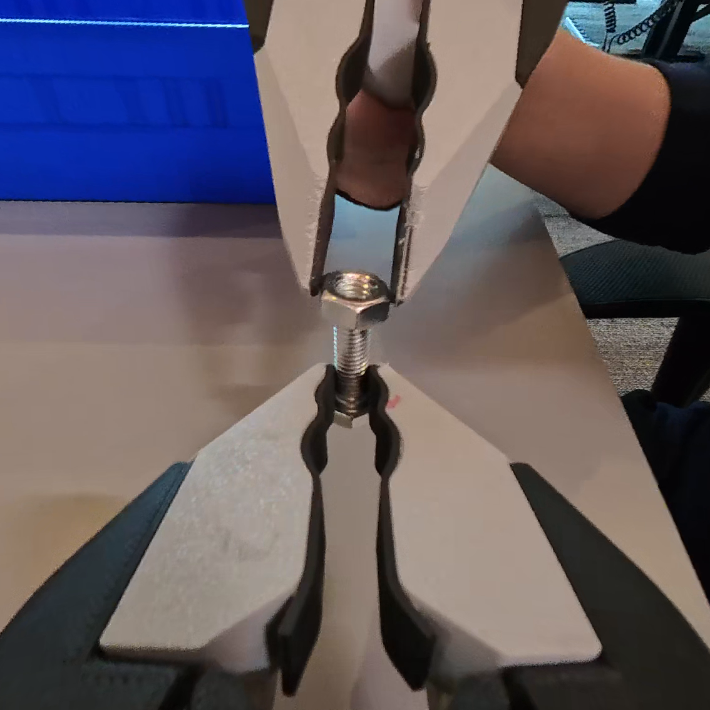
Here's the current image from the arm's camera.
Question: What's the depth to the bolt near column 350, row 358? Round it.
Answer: Around 0.13 m.

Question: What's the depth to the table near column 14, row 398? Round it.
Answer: Around 0.23 m.

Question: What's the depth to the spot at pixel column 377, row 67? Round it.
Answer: Around 0.18 m.

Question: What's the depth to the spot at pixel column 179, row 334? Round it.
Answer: Around 0.27 m.

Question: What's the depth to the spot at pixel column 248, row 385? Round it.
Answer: Around 0.24 m.

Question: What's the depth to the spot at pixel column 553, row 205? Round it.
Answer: Around 1.78 m.

